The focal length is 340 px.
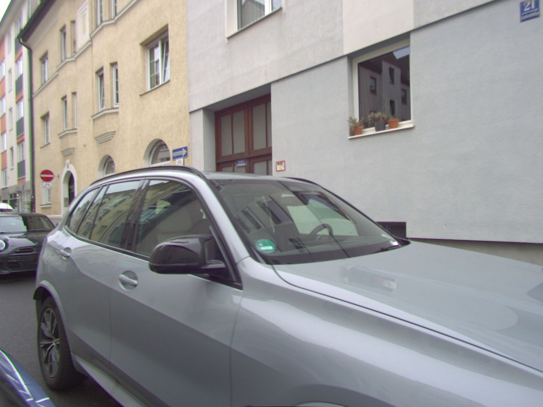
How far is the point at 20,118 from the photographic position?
23074 millimetres

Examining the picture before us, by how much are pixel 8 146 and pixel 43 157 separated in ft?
30.4

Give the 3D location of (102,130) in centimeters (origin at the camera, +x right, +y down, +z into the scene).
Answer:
(-645, -267, 1297)

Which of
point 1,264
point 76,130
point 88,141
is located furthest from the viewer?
point 76,130

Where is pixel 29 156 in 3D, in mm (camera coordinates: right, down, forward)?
(-14994, -2802, 21218)

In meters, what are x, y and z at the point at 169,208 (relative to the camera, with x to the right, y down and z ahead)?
(-0.78, 0.04, 2.57)

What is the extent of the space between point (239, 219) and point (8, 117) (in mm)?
30058

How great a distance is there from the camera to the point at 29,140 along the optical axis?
69.7 feet

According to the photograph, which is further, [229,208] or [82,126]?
[82,126]

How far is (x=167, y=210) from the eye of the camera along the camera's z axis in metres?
2.54

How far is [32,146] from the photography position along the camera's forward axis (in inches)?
806

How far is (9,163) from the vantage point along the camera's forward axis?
83.3 feet

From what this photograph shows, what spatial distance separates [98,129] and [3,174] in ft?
66.9

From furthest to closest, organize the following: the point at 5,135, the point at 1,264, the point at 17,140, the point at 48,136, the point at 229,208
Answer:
the point at 5,135 > the point at 17,140 > the point at 48,136 > the point at 1,264 > the point at 229,208

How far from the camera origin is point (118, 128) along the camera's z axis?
1243 centimetres

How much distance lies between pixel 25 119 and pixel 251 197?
25.6 m

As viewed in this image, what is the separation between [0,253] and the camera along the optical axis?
7237 mm

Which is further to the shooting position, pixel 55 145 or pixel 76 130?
pixel 55 145

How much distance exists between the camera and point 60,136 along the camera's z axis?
635 inches

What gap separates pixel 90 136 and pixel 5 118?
17.6 meters

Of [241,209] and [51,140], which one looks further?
[51,140]

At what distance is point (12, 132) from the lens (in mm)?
24535

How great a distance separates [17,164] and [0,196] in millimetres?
6463
